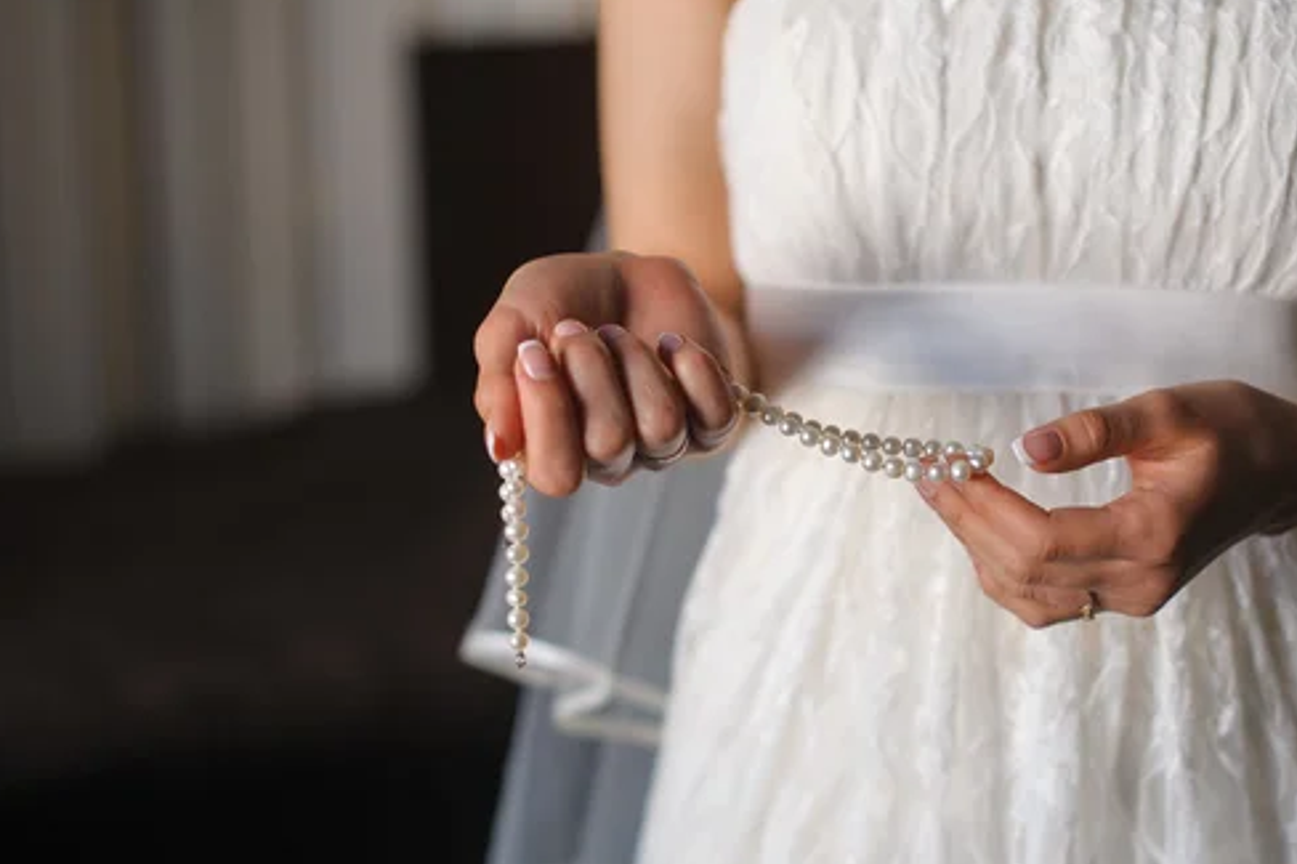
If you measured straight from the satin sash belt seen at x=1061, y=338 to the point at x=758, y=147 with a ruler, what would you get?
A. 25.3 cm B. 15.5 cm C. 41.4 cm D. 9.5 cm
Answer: B.
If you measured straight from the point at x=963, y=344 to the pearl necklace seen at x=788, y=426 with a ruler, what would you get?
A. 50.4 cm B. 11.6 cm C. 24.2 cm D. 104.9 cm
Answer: B.
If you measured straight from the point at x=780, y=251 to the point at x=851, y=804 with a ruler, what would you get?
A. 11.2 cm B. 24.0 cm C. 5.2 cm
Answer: B.
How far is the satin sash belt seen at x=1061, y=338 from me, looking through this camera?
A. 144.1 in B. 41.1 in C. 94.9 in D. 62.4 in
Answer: B.
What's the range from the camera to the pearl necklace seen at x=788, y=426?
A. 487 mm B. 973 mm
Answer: B.
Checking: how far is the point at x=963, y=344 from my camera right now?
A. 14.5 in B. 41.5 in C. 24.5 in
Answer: B.
